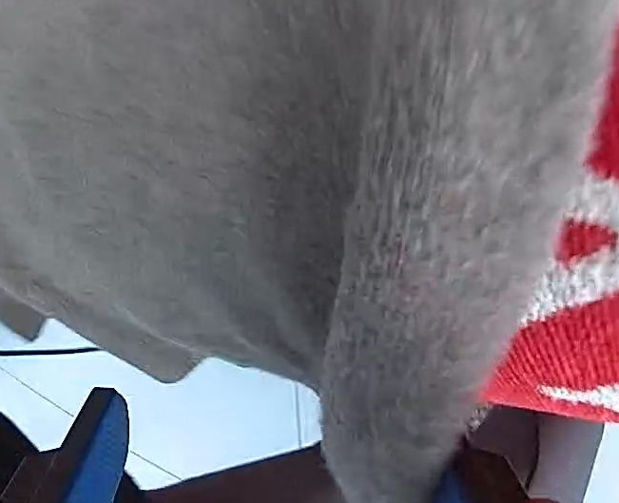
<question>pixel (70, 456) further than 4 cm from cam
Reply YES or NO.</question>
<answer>YES</answer>
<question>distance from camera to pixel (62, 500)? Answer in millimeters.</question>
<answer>80</answer>
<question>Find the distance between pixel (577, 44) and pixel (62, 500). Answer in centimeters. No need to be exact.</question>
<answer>10</answer>
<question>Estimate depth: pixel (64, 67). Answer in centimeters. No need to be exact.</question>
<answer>12</answer>
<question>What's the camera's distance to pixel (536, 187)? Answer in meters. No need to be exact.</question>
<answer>0.08</answer>
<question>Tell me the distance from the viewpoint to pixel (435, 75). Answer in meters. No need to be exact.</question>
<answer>0.07</answer>
